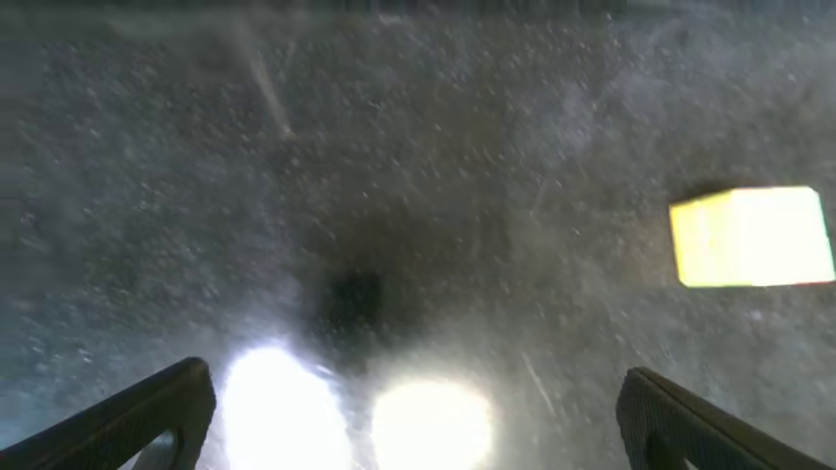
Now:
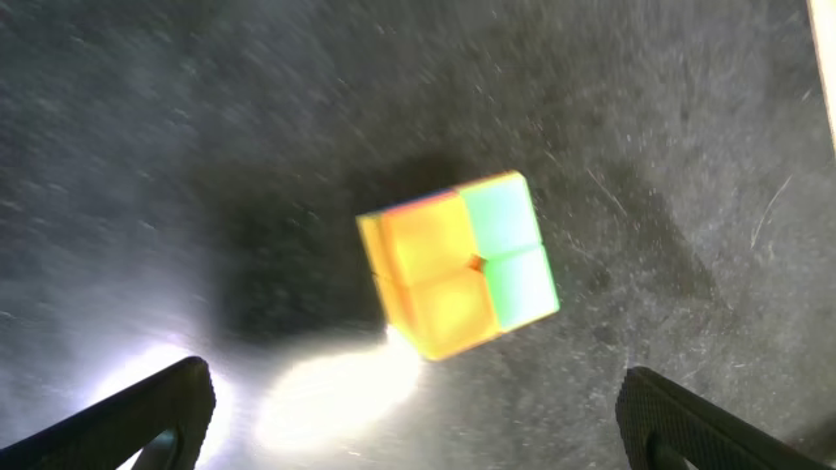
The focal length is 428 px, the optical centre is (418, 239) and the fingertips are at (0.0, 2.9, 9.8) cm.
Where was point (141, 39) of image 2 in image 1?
[574, 86]
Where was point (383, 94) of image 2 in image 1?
[693, 139]
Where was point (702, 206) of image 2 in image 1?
out of view
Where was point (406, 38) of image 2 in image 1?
[711, 110]
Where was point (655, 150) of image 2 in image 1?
out of view
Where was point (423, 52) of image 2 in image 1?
[721, 120]
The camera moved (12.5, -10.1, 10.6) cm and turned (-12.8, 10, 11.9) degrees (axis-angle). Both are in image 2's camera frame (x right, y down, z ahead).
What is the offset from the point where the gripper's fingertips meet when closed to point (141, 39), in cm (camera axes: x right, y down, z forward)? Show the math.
Match in image 1: (574, 86)
Lens distortion: small
With the camera's turn undone = (574, 86) rotated by (12.8, -10, -11.9) degrees = (460, -48)
Parallax in x = 460 - 141 = 319 px
Pixels from centre = 460 - 418 = 42 px
Depth = (focal length * move right - pixels from centre * move ahead) / parallax = (428 * 12.5 - 42 * 10.6) / 319 = (5350 - 445.2) / 319 = 4904.8 / 319 = 15.4 cm
Right of the camera ~ -10.1 cm
Down from the camera ~ -7.3 cm
Offset = (right, down, depth) - fingertips = (-10.1, -7.3, 15.4) - (0.0, 2.9, 9.8) = (-10.1, -10.2, 5.6) cm
Is that point where the fingertips would close? no
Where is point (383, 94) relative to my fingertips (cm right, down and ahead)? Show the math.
Match in image 1: (693, 139)
Lens distortion: small
With the camera's turn undone = (693, 139) rotated by (12.8, -10, -11.9) degrees = (582, -4)
Parallax in x = 582 - 383 = 199 px
Pixels from centre = 582 - 418 = 164 px
Depth = (focal length * move right - pixels from centre * move ahead) / parallax = (428 * 12.5 - 164 * 10.6) / 199 = (5350 - 1738.4) / 199 = 3611.6 / 199 = 18.1 cm
Right of the camera = (x - centre x) * depth / focal length = (383 - 418) * 18.1 / 428 = -1.5 cm
Down from the camera = (y - centre y) * depth / focal length = (94 - 239) * 18.1 / 428 = -6.1 cm
Offset = (right, down, depth) - fingertips = (-1.5, -6.1, 18.1) - (0.0, 2.9, 9.8) = (-1.5, -9.0, 8.3) cm
Is that point where the fingertips would close? no
